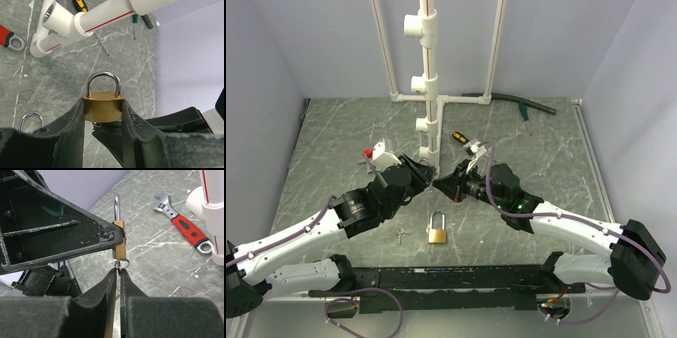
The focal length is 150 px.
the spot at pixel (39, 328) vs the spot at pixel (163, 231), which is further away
The spot at pixel (163, 231)

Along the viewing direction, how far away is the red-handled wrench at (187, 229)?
About 13.7 in

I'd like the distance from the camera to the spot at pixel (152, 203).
About 18.8 in

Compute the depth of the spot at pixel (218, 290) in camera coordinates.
About 10.7 in

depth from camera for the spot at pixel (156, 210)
About 17.3 in

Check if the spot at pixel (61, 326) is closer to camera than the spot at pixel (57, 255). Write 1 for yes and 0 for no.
1

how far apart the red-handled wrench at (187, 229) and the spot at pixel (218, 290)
About 6.0 in

